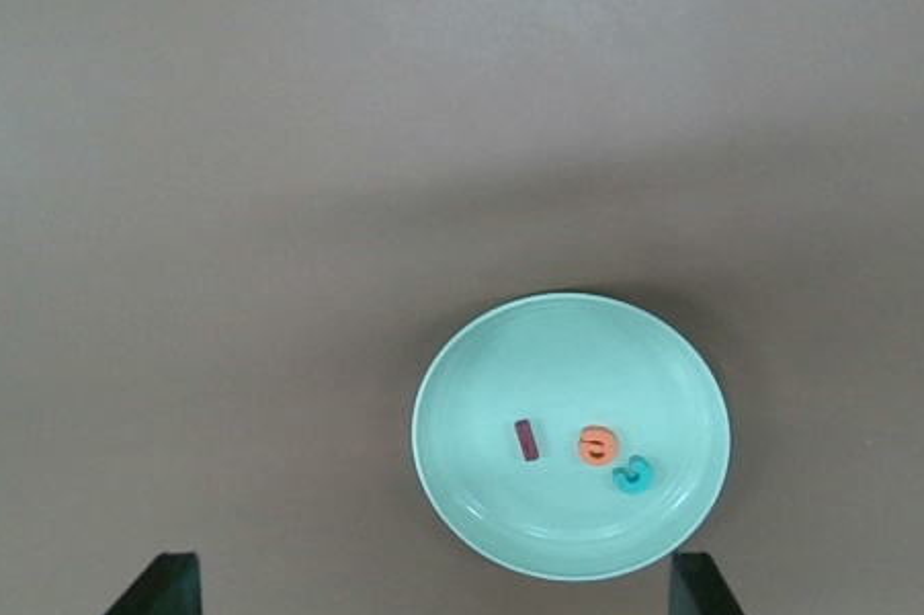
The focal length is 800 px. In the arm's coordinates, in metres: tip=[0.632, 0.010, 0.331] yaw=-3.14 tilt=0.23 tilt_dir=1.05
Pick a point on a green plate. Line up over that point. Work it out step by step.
Green plate: pixel (502, 363)
Going straight down, the gripper lands at: (533, 215)
Gap right in the image ≈ -0.018 m
Gap up in the image ≈ -0.095 m
Image right, in the arm's axes = (cos(yaw), sin(yaw)) = (cos(-3.14), sin(-3.14)) = (-1.000, -0.002)
Image up, in the arm's axes = (-sin(yaw), cos(yaw)) = (0.002, -1.000)
Move = gap right × image right + gap up × image up = -0.018 × (-1.000, -0.002) + (-0.095) × (0.002, -1.000) = (0.018, 0.095) m
Target = tip + move = (0.632, 0.010) + (0.018, 0.095) = (0.650, 0.105) m
Distance to move = √(0.018² + 0.095²) = 0.097 m
Lined up before moving (within 0.02 m)? 0.097 ≥ 0.02, so no
